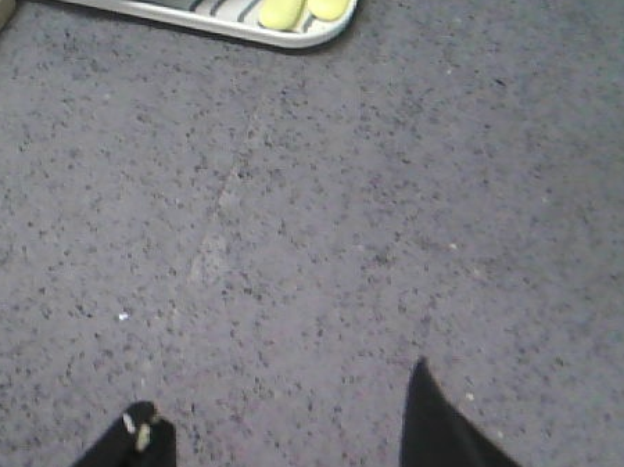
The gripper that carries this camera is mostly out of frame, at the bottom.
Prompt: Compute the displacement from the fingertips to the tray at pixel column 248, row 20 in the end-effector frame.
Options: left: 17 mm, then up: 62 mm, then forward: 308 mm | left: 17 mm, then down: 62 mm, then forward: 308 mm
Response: left: 17 mm, then up: 62 mm, then forward: 308 mm

